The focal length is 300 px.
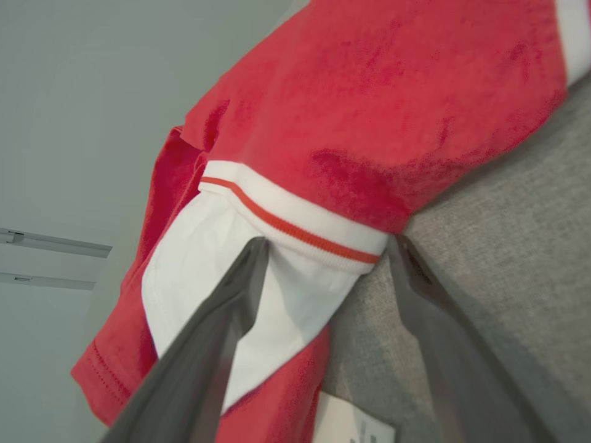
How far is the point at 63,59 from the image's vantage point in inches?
17.42

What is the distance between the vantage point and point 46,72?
0.45m

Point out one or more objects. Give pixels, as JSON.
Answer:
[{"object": "striped band", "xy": [293, 225]}]

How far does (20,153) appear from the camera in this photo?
0.57 m

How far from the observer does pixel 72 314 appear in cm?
81.9

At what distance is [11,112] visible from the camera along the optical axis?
0.49m
